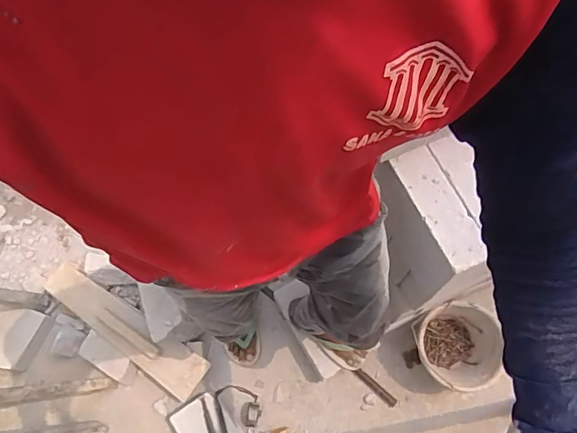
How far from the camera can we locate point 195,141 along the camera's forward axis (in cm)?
27.3

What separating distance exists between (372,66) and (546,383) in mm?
346

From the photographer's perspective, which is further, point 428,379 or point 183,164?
point 428,379

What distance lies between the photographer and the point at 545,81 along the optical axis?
37.7cm

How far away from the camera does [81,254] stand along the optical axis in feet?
4.874

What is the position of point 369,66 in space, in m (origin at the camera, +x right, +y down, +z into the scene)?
(0.043, -0.079, 0.253)

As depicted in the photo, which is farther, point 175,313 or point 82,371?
point 82,371

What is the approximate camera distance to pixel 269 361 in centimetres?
143.6

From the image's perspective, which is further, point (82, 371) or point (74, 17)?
point (82, 371)

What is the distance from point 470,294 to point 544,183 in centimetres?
98.8

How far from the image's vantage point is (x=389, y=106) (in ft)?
0.910

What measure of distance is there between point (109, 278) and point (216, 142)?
51.32 inches

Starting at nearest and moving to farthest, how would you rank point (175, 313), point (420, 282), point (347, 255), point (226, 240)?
point (226, 240) < point (347, 255) < point (420, 282) < point (175, 313)

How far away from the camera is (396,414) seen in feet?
4.520

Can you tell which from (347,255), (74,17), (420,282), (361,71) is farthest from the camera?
(420,282)

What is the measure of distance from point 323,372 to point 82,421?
68.9 cm

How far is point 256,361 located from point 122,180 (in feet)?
3.990

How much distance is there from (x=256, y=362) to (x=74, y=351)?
0.533m

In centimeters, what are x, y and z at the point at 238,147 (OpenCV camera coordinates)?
(-3.0, -4.1, 28.3)

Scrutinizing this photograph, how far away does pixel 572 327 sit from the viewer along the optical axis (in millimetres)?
426

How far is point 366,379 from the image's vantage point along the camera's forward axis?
1422 millimetres

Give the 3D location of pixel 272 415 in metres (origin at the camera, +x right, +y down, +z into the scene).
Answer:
(-0.045, 0.569, 1.374)

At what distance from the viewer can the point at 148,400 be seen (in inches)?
56.69
